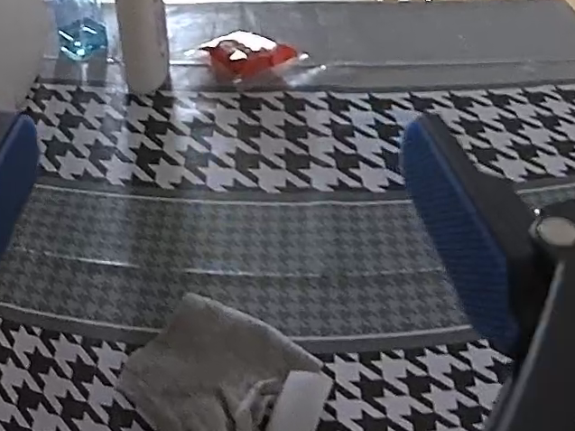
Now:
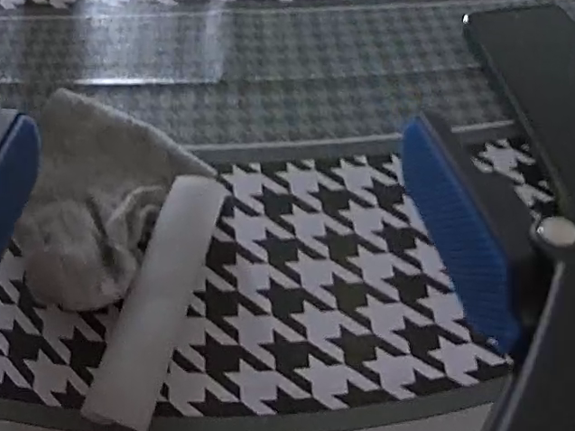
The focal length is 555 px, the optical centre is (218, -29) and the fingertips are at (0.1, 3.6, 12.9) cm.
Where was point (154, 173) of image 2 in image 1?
[271, 367]
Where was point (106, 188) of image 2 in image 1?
[232, 382]
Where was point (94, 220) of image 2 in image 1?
[224, 412]
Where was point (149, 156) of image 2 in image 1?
[267, 353]
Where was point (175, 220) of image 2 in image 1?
[290, 407]
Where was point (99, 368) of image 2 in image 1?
out of view
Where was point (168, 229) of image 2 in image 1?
[284, 415]
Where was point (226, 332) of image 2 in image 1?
out of view
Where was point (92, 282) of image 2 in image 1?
out of view
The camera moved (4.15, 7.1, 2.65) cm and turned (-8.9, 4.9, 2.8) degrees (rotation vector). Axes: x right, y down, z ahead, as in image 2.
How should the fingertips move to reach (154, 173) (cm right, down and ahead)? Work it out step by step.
Same point in image 1: (271, 367)
Lens distortion: too large to triangulate
Depth by eye ≈ 22.4 cm
Right of the camera ≈ -2.7 cm
Down from the camera ≈ 8.5 cm
Offset = (right, down, depth) - fingertips = (-2.7, 8.5, 22.4) - (0.1, 3.6, 12.9) = (-2.8, 4.9, 9.5) cm
Between the fingers? no
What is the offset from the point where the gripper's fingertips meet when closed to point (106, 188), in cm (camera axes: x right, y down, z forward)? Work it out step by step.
Same point in image 1: (232, 382)
Lens distortion: too large to triangulate
Depth by eye ≈ 20.9 cm
Right of the camera ≈ -4.5 cm
Down from the camera ≈ 8.7 cm
Offset = (right, down, depth) - fingertips = (-4.5, 8.7, 20.9) - (0.1, 3.6, 12.9) = (-4.6, 5.1, 8.0) cm
Between the fingers? no
